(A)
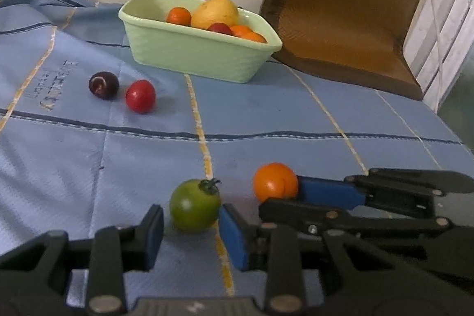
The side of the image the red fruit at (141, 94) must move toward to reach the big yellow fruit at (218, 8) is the right.
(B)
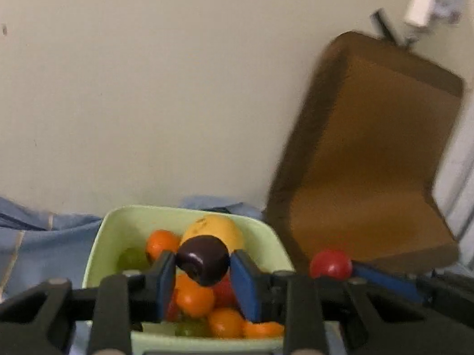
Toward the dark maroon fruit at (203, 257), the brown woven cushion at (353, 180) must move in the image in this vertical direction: down.
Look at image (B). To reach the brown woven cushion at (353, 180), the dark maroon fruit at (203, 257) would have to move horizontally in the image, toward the right.
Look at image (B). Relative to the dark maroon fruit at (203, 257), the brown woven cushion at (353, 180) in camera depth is farther.
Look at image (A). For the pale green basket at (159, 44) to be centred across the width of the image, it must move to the right.
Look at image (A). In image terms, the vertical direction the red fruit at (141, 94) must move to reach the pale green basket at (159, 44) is up.
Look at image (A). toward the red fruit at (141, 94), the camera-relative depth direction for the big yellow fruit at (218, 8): closer
